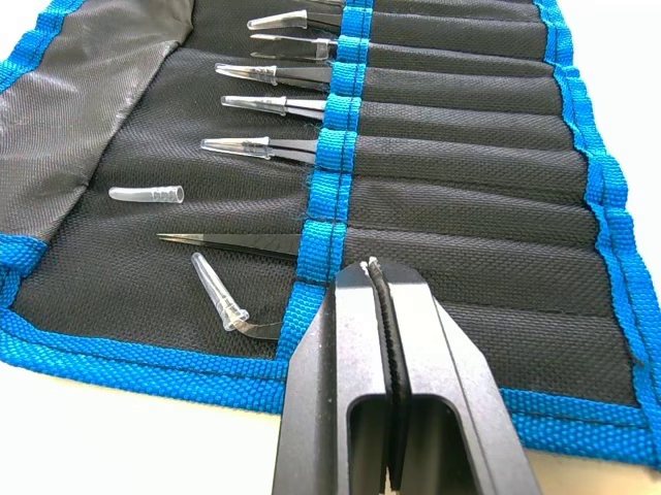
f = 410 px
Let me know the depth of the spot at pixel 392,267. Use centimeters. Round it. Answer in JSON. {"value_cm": 8}
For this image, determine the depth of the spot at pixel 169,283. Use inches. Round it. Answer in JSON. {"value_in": 4}
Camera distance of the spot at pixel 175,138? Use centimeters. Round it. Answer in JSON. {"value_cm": 14}
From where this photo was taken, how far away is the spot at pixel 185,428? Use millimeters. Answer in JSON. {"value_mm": 93}
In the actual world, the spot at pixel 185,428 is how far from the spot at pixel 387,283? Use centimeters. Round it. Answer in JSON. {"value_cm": 6}
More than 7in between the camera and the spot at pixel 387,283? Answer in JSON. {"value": false}
